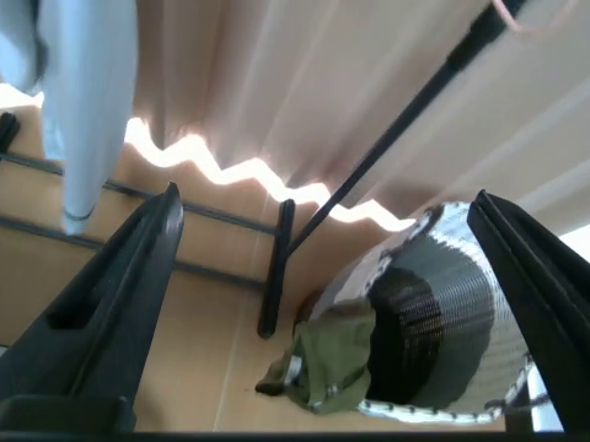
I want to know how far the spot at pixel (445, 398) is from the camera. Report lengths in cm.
Approximately 78 cm.
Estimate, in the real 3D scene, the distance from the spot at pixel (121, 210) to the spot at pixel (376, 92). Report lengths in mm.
I'd say 641 mm.
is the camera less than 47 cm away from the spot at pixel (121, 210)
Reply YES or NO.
NO.
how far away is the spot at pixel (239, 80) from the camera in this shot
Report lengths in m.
The spot at pixel (239, 80) sits about 0.85 m away.
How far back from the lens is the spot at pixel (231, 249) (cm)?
100 cm, roughly.
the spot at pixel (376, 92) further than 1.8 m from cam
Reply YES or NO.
NO.
